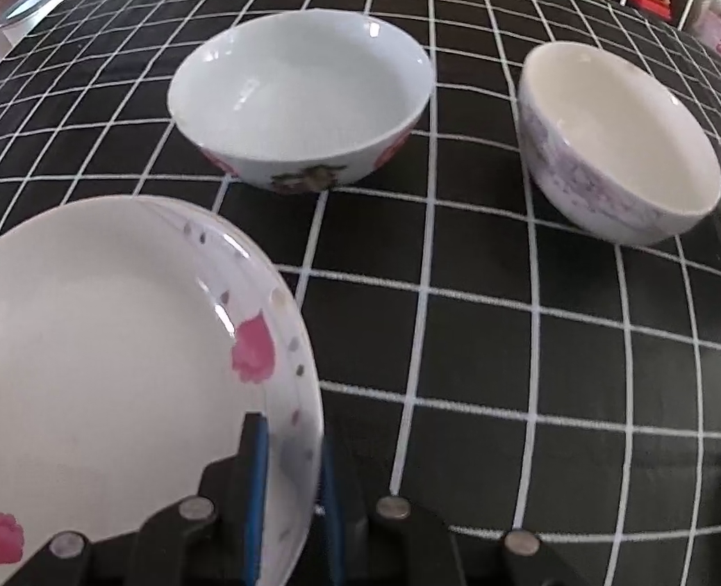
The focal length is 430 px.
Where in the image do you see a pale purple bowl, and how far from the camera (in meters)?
(620,143), 0.192 meters

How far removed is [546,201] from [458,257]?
0.208 feet

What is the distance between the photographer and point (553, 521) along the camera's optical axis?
0.445 feet

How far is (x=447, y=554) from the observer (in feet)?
0.21

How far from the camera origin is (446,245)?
186 mm

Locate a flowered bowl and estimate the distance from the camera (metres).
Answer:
(300, 102), 0.197 metres

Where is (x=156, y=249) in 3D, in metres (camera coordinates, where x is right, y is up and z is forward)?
(-0.075, 0.017, 0.144)

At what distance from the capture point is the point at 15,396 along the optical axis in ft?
0.43

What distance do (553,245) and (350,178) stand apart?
0.335 feet

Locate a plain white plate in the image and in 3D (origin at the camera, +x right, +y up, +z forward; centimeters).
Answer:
(251, 251), at (-3.5, 1.4, 13.3)

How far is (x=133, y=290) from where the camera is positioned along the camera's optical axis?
0.485 ft

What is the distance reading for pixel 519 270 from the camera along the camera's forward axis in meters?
0.18

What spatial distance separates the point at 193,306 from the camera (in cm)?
14.3

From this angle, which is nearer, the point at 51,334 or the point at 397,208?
the point at 51,334

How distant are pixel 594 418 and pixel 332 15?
0.22 meters

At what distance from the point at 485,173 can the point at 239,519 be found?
0.630ft

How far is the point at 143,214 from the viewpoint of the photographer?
140 millimetres

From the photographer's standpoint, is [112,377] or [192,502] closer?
[192,502]

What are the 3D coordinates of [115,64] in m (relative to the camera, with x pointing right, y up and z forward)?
(-0.185, 0.188, 0.261)

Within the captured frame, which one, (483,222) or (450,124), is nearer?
(483,222)
